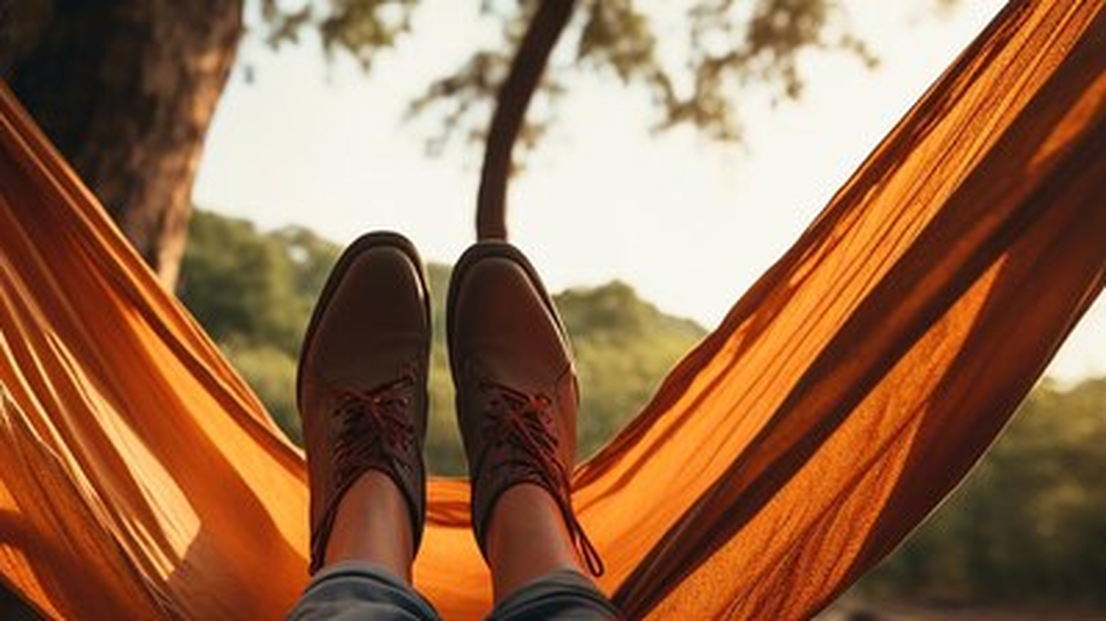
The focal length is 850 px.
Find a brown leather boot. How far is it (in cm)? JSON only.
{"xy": [367, 381], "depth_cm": 61.6}
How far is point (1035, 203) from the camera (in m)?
0.449
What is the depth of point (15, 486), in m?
0.463
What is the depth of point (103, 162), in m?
0.677
